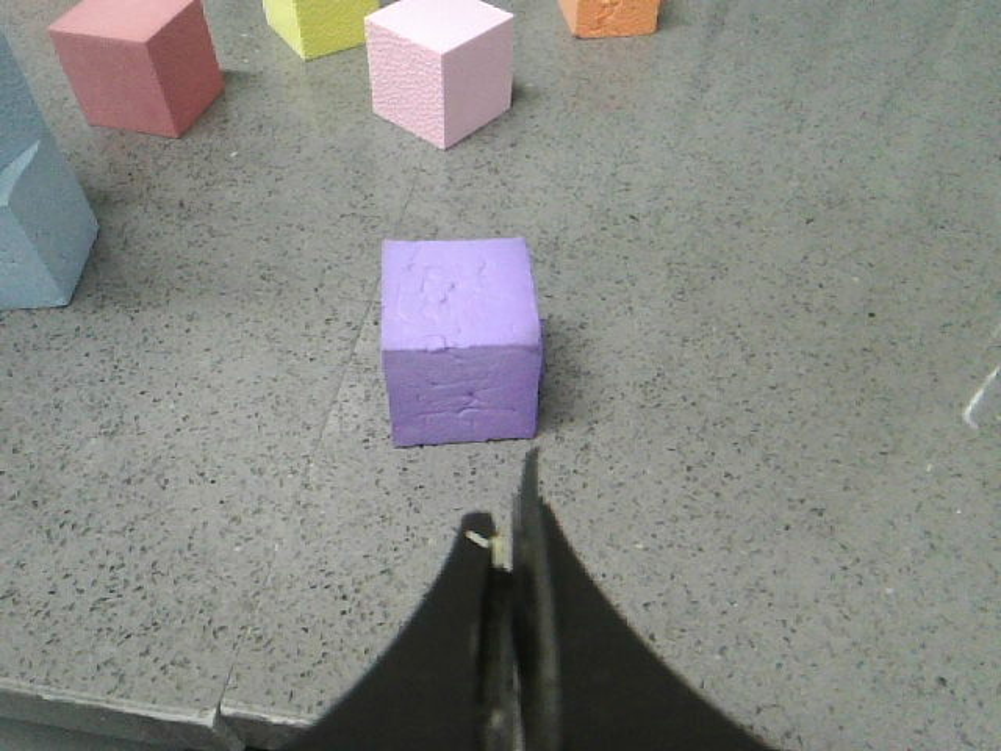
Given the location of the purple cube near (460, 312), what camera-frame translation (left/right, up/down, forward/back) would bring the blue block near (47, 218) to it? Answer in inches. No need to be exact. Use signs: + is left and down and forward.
(-8, +2, -3)

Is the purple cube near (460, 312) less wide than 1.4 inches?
No

